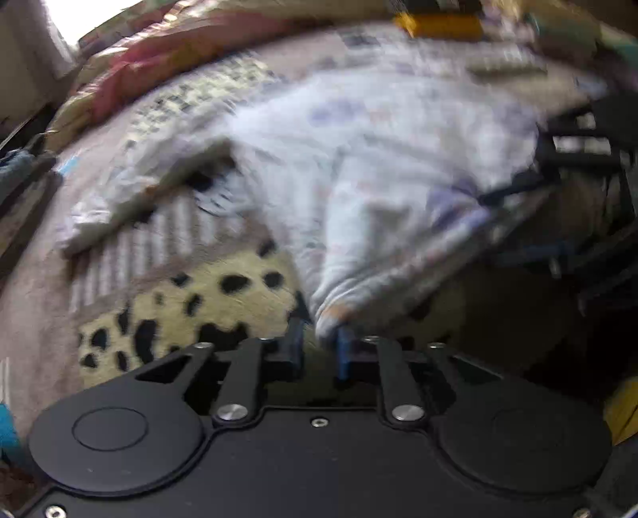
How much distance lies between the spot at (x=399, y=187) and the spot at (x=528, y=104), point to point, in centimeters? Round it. It's about 27 cm.
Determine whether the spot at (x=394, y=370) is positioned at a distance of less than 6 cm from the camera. no
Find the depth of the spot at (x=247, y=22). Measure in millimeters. Estimated at 597 mm.
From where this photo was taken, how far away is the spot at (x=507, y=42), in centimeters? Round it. Its depth is about 44 cm.
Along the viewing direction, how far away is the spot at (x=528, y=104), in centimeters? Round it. The camera is 26 cm from the spot at (x=528, y=104).
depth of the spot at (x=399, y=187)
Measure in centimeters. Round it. The depth is 18 cm.
